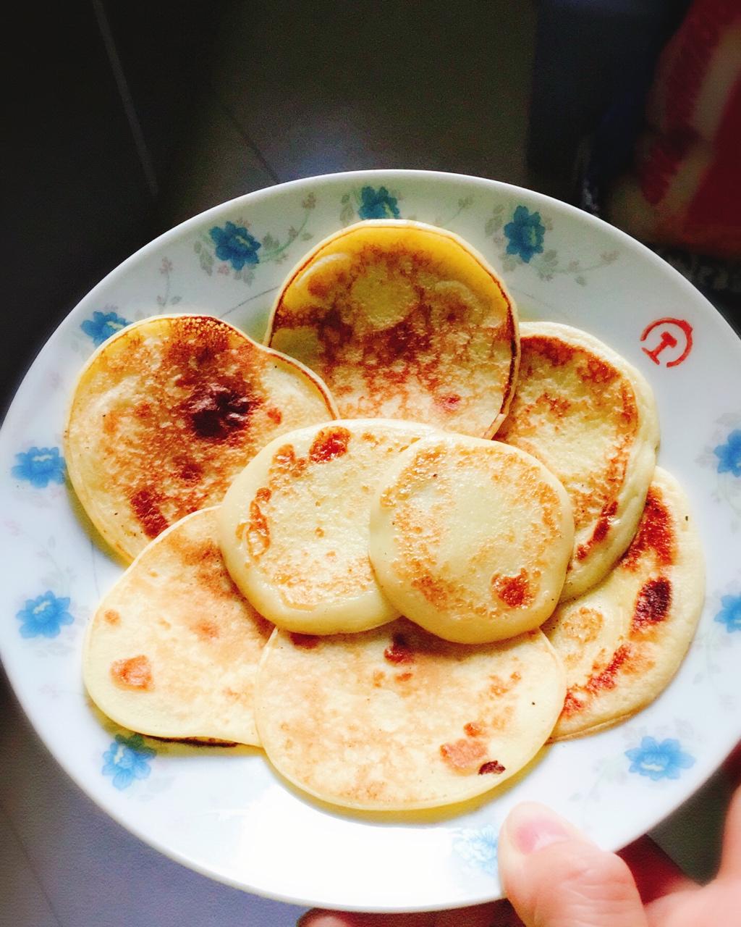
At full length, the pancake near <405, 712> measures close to 0.084 metres.
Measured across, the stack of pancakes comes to 0.180 metres.
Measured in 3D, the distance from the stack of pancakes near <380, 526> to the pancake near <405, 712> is 0.052 metres.
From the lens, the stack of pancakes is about 0.339 metres away.
